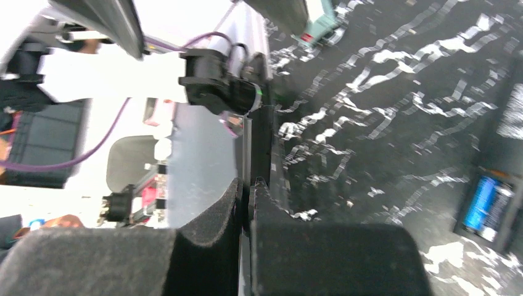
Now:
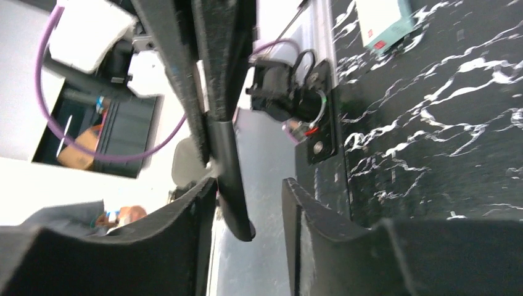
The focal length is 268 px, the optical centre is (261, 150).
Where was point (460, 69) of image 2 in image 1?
[372, 60]
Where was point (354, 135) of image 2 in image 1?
[288, 125]
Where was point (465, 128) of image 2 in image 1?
[379, 112]
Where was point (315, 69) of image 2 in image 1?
[250, 63]
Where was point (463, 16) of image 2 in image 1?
[373, 12]
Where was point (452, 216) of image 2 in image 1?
[372, 190]
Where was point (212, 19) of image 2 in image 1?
moved
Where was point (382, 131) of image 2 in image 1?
[313, 119]
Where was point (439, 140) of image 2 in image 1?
[359, 124]
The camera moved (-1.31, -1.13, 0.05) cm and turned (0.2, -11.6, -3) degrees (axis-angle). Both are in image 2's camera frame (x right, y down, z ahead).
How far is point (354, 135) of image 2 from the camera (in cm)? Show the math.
In image 1: (288, 125)
Lens distortion: small
With the camera's turn undone = (288, 125) rotated by (-0.2, 11.6, 3) degrees = (346, 128)
Shift in x = 346 - 354 = -8 px, too small to triangulate
Estimated depth ~ 40.8 cm
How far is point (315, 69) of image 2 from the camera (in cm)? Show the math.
In image 1: (250, 63)
Lens distortion: small
With the camera's turn undone = (250, 63) rotated by (-0.2, 11.6, 3) degrees = (309, 64)
Shift in x = 309 - 315 = -6 px, too small to triangulate
Estimated depth ~ 53.1 cm
